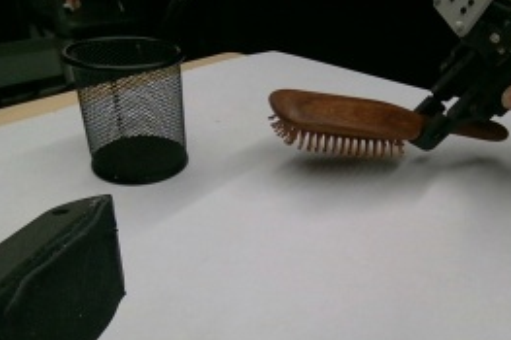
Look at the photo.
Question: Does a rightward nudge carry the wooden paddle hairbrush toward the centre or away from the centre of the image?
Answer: away from the centre

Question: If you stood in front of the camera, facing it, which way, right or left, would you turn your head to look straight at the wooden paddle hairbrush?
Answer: left

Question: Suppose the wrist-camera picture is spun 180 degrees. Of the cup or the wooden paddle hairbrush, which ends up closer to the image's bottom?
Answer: the cup

